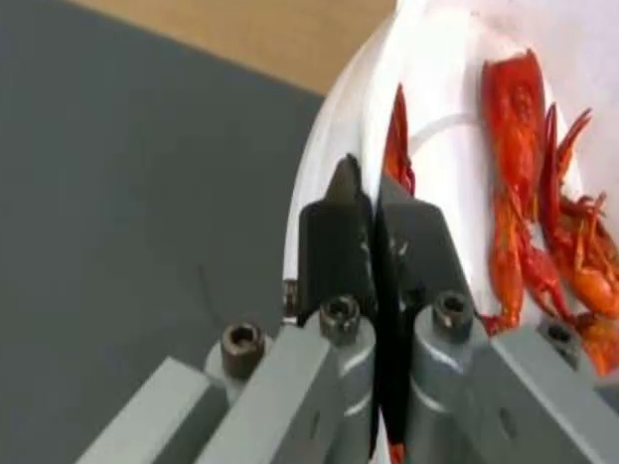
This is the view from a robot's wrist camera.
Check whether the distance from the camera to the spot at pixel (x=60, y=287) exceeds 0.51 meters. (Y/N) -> N
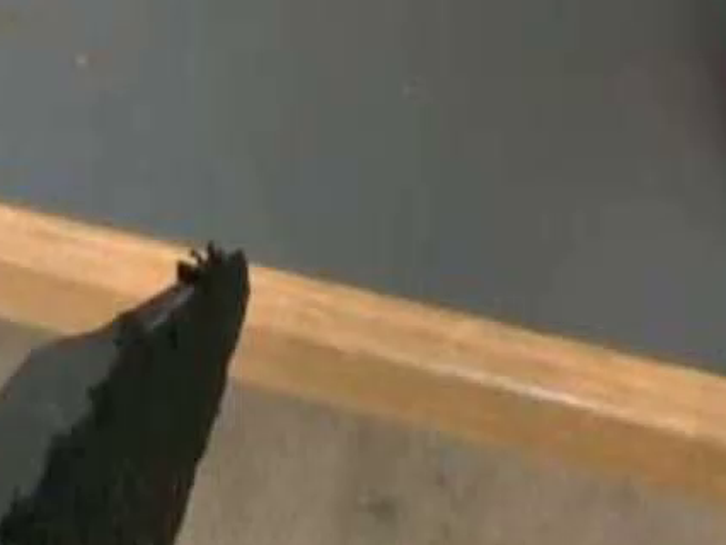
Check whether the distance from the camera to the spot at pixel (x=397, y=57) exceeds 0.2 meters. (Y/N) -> Y
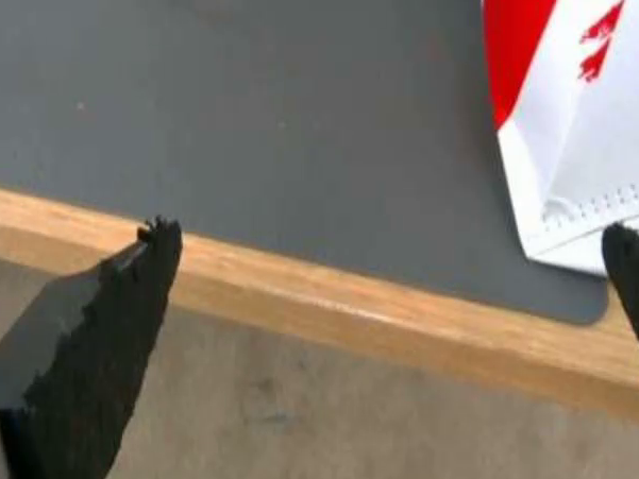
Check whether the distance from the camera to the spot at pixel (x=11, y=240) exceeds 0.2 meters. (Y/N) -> Y
